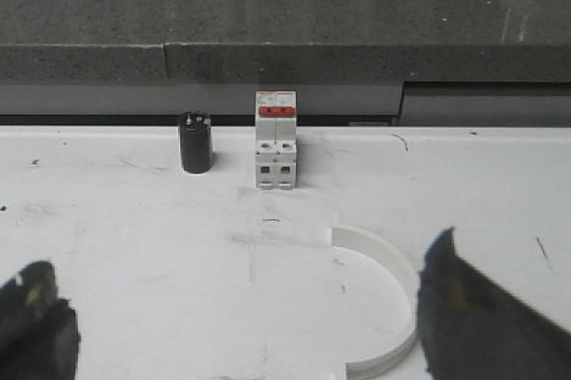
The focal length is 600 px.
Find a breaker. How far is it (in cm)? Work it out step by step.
Pixel: (275, 106)
Opposite edges: (275, 91), (275, 186)
Size in pixels = 186 − 91 = 95 px
True size ≈ 8.3 cm
Depth = focal length × true size ÷ size in pixels = 600 × 8.3 ÷ 95 = 52.4 cm
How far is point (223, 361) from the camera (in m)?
0.397
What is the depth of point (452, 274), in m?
0.100
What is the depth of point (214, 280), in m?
0.451
